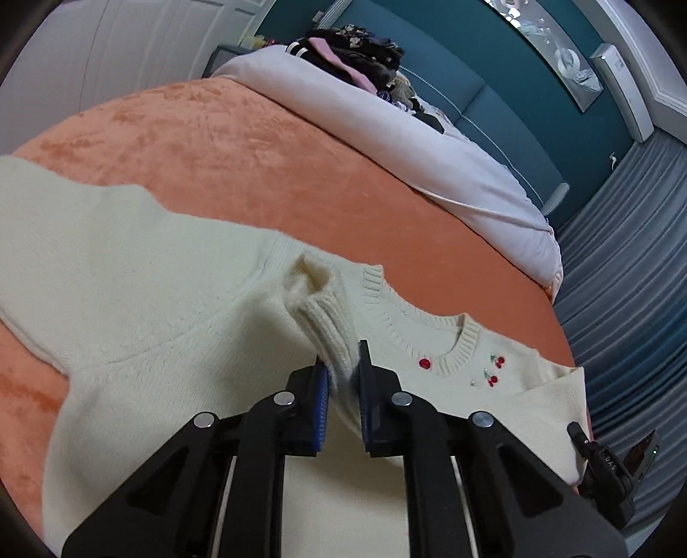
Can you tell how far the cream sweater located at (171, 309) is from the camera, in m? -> The cream sweater located at (171, 309) sits about 0.147 m away.
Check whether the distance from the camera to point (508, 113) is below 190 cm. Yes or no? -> yes
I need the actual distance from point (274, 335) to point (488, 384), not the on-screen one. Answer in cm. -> Close to 27.9 cm.
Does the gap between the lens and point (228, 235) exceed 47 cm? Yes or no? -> no
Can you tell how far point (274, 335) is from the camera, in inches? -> Around 7.1 in.
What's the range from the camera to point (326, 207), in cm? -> Roughly 35.7 cm.
